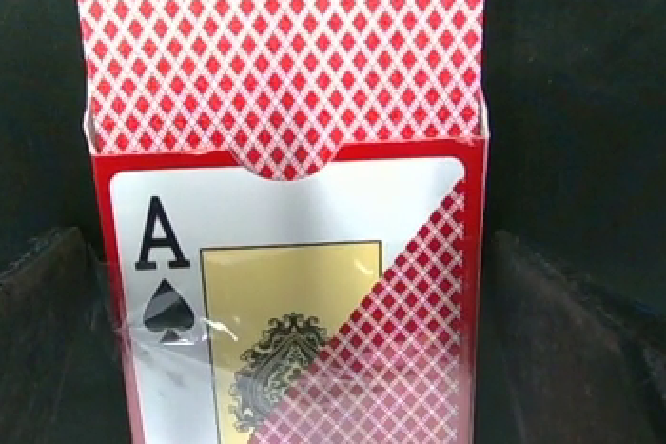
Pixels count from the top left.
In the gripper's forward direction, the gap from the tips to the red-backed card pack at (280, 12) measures 1.0cm.
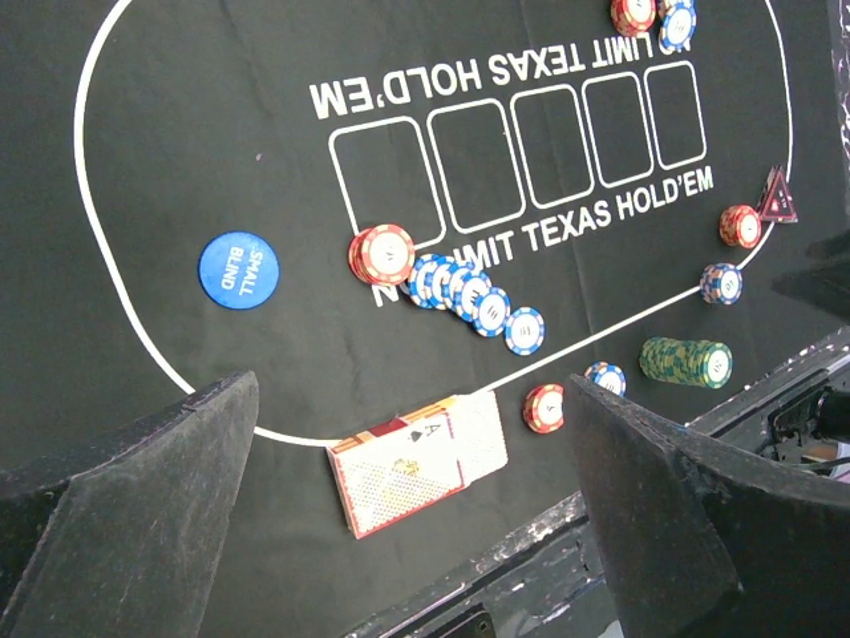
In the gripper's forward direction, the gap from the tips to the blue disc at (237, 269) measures 15.6cm.
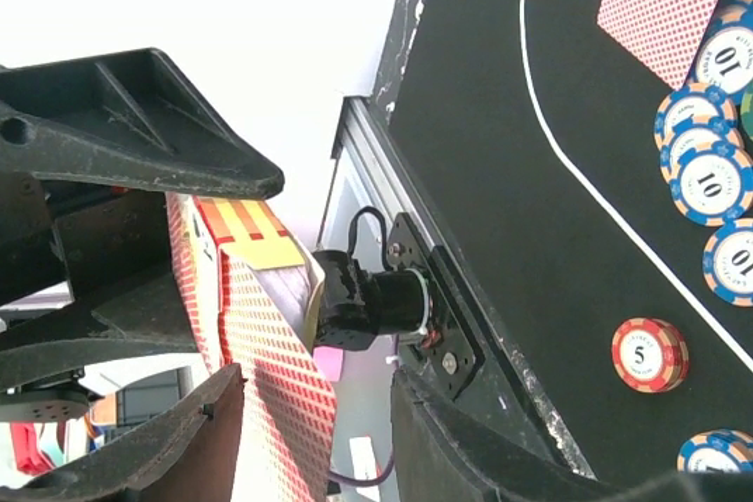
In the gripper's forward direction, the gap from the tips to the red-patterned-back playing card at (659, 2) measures 20.8cm.
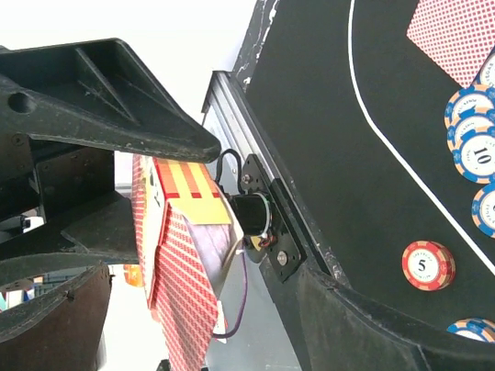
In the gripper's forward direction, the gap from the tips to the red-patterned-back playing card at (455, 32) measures 19.0cm.
